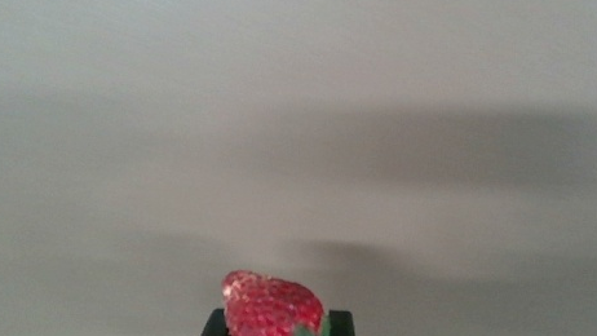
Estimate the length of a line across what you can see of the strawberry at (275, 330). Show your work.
Physical size ≈ 2.7 cm
Endpoints: (230, 335), (328, 326)
Size in pixels = √((328 − 230)² + (335 − 326)²) = 98 px
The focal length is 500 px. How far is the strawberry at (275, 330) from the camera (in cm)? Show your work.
Distance from the camera = focal length × physical size / size in pixels = 500 × 2.7 / 98 = 13.8 cm
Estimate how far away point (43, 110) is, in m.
0.201
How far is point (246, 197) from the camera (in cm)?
20.3
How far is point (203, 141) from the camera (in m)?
0.199
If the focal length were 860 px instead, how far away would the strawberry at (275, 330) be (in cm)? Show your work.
Distance from the camera = focal length × physical size / size in pixels = 860 × 2.7 / 98 = 23.7 cm
